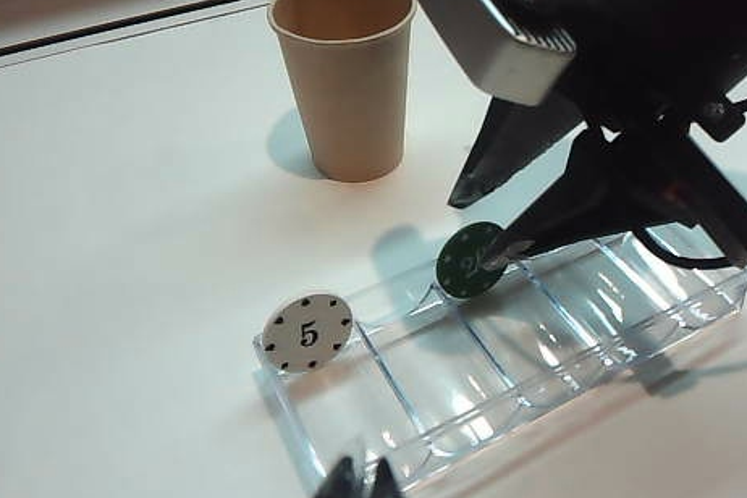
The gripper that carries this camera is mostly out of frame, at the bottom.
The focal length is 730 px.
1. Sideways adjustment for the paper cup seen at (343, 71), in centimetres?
4 left
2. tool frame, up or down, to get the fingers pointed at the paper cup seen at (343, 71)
down
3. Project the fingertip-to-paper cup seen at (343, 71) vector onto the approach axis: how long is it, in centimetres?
27
